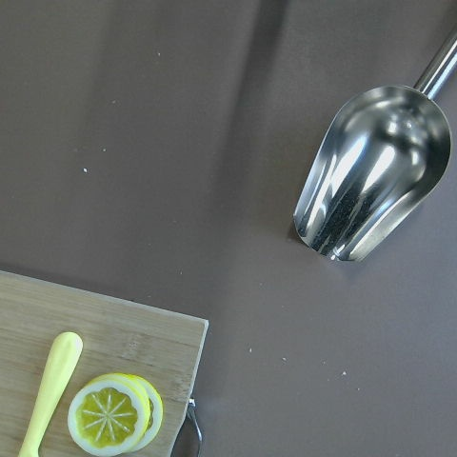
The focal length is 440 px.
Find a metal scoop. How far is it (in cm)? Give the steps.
Position in the image: (375, 176)
Opposite edges: (352, 99), (450, 148)
Size in the image = sqrt((450 - 352)^2 + (148 - 99)^2) = 110 px
True size ≈ 8.5 cm
Depth = focal length * true size / size in the image = 440 * 8.5 / 110 = 34.0 cm
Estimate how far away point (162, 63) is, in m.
0.384
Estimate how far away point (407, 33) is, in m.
0.395
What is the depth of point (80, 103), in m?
0.378
